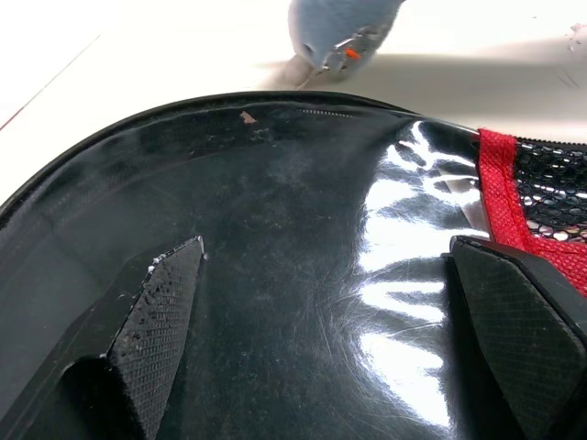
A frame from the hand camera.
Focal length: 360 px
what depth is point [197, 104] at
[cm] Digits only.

13.8

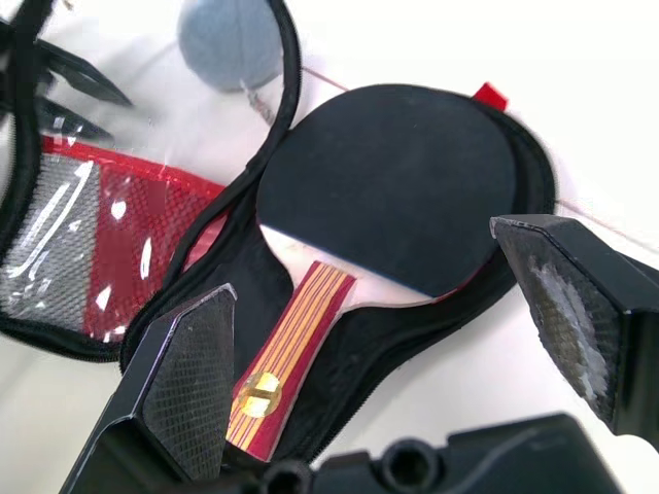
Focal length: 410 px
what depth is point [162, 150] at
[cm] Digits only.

27.1

